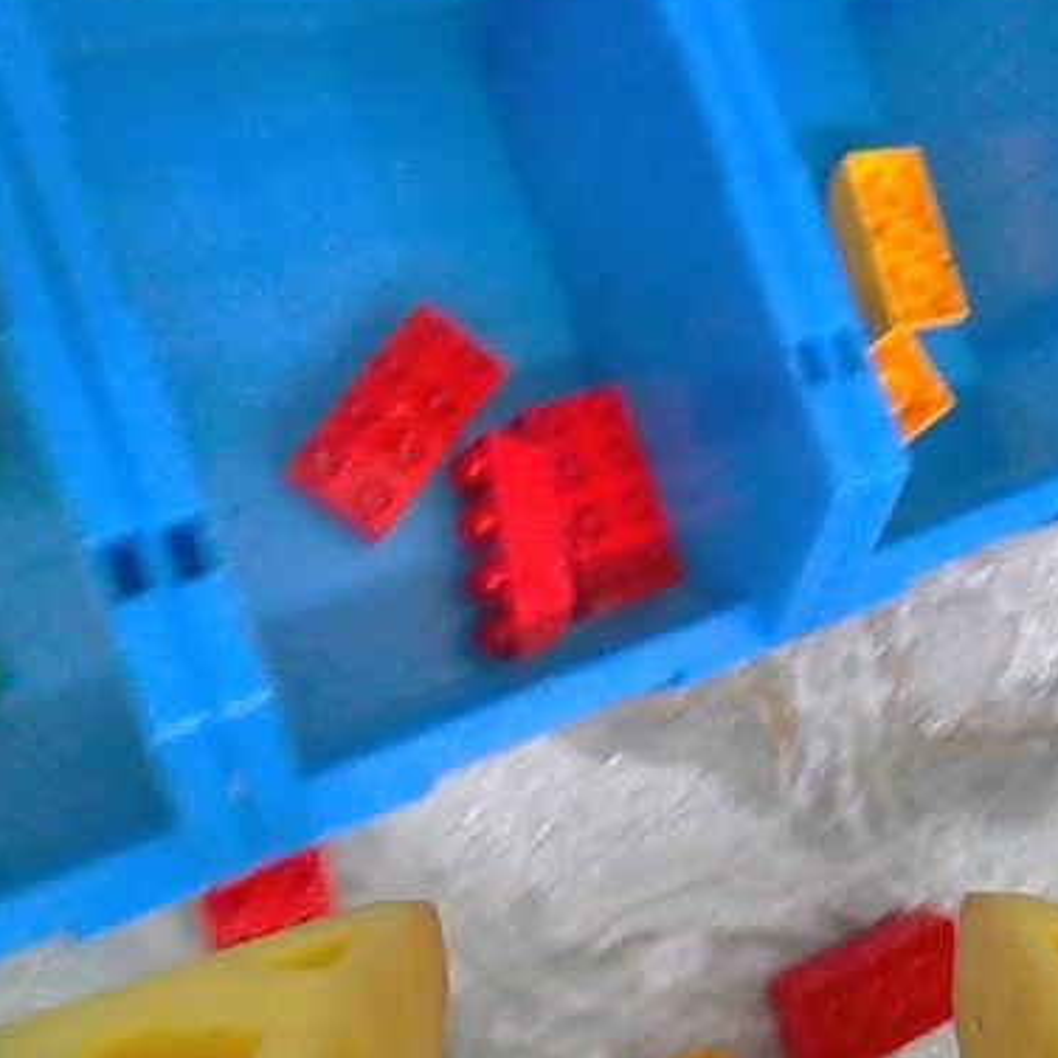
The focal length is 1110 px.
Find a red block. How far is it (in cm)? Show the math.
Position in the image: (431, 375)
Opposite edges: (331, 507), (467, 335)
Apparent size = √((467 − 331)² + (507 − 335)²) = 219 px
Actual size ≈ 6.3 cm
Distance = focal length × actual size ÷ apparent size = 1110 × 6.3 ÷ 219 = 31.9 cm
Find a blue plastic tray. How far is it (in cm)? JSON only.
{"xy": [133, 142], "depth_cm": 30.8}
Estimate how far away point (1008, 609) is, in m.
0.414
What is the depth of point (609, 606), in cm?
32.6
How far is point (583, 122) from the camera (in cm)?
31.0
